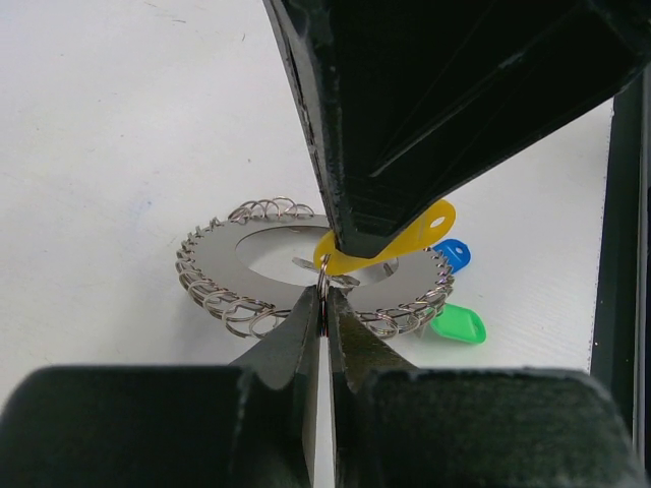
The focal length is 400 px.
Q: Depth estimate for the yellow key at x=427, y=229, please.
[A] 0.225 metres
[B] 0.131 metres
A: B
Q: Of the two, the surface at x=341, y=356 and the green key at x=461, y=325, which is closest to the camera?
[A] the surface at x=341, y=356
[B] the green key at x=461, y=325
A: A
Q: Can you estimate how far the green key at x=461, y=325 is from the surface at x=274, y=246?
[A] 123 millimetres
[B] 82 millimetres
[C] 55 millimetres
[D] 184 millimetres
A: A
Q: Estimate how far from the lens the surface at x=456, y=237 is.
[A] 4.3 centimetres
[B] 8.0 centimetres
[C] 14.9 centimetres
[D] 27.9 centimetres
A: D
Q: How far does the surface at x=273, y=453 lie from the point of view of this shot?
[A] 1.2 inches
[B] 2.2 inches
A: B
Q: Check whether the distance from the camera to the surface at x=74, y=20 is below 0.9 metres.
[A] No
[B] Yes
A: B
